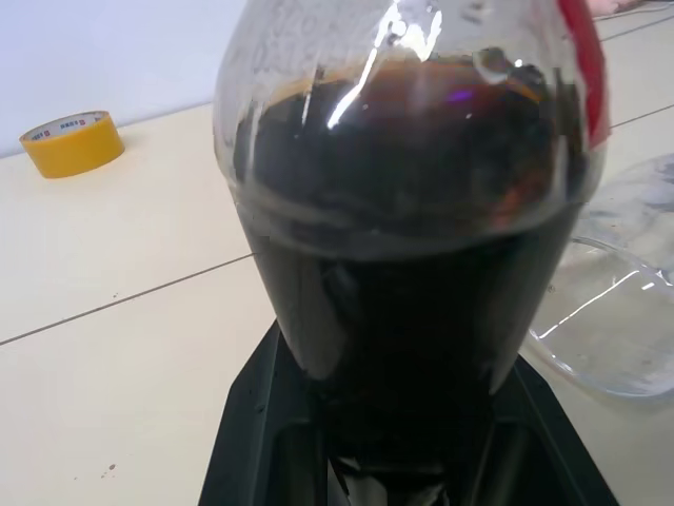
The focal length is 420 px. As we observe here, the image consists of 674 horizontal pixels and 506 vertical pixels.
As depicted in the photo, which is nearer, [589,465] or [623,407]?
[589,465]

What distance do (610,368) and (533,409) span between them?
109 millimetres

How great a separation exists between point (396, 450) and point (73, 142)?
45.6 centimetres

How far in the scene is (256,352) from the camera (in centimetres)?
7.4

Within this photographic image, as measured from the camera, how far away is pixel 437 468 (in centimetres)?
6.6

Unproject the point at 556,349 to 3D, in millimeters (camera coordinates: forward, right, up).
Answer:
(158, 82, -36)

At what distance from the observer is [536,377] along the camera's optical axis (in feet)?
0.23

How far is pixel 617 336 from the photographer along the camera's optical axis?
0.522ft

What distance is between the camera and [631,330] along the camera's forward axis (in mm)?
161

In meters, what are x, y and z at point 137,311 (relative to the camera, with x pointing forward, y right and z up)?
(0.221, -0.108, -0.030)

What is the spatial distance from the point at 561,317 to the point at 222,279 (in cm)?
16.7

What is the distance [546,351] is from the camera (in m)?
0.16

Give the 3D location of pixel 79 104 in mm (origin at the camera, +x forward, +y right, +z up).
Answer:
(524, -330, 190)

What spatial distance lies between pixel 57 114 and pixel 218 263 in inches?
17.13

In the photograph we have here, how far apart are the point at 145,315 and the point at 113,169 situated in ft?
0.86

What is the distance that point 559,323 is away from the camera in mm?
167

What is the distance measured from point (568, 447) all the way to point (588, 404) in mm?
98

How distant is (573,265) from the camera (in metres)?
0.19

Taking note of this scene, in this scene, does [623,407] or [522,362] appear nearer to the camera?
[522,362]

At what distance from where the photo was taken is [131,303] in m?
0.23
